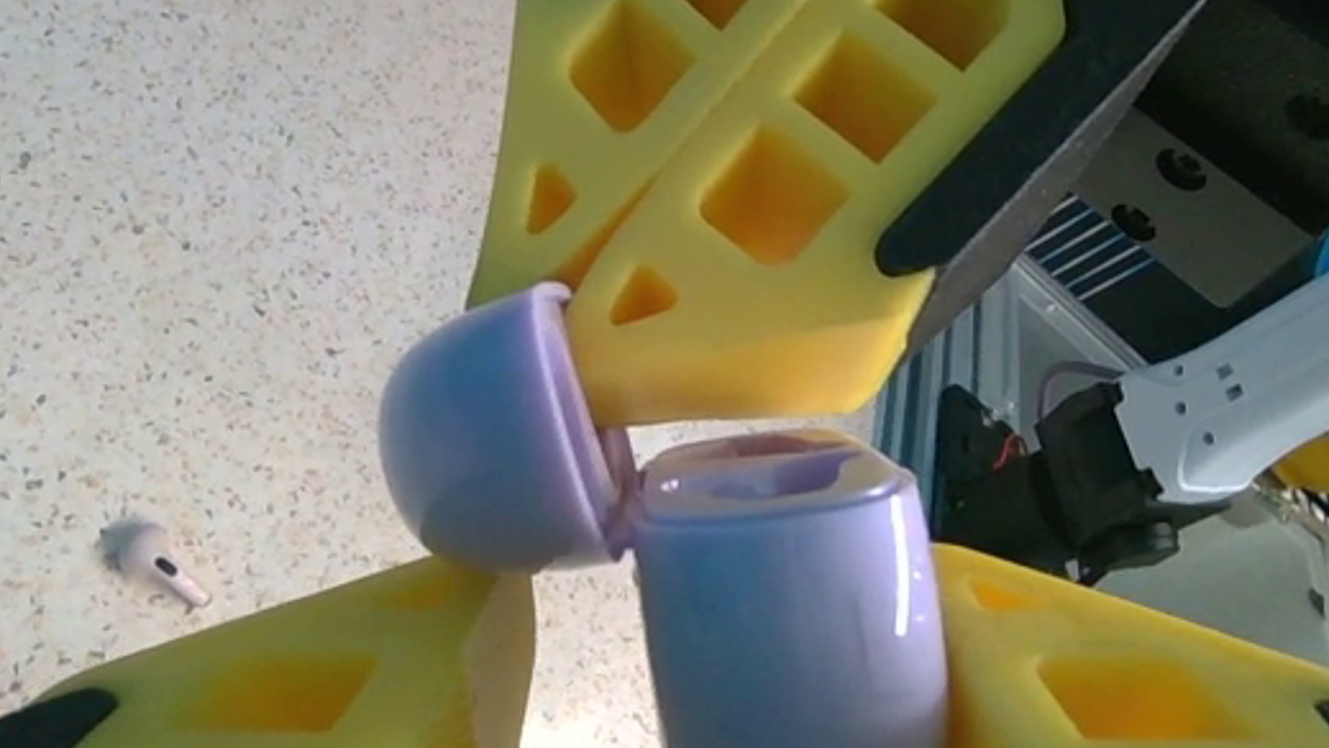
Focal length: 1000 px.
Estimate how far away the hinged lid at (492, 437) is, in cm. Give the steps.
Physical size ≈ 1.9 cm
Edge pixels: (458, 319), (532, 572)
Size in the image = √((532 − 458)² + (572 − 319)²) = 264 px
Depth = focal length × physical size ÷ size in the image = 1000 × 1.9 ÷ 264 = 7.2 cm
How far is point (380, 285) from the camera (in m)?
0.428
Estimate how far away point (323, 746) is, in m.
0.059
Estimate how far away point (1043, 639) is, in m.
0.071
